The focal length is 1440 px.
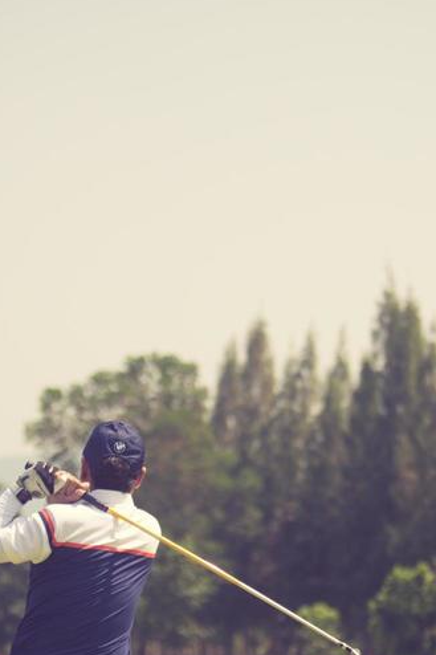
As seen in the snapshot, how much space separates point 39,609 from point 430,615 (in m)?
56.5

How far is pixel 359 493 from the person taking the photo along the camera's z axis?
3080 inches

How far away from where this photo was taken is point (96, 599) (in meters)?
6.61

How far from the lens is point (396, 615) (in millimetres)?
61447

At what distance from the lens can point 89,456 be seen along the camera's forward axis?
6.88 m

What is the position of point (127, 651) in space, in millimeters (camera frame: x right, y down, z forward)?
(-426, 1530, 6726)

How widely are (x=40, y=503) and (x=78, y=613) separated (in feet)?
1.77

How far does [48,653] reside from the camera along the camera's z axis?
650 centimetres

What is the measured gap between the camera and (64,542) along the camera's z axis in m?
6.56

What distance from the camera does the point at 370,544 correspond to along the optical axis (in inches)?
3061

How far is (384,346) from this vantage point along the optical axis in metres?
78.7

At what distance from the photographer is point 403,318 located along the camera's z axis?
255 ft

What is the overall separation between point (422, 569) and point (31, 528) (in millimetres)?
56427

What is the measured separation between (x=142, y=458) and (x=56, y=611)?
0.85 m

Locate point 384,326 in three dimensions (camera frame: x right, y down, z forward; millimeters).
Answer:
(9168, -16, 79565)

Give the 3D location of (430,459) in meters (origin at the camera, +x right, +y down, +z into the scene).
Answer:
(10.68, 6.64, 72.42)
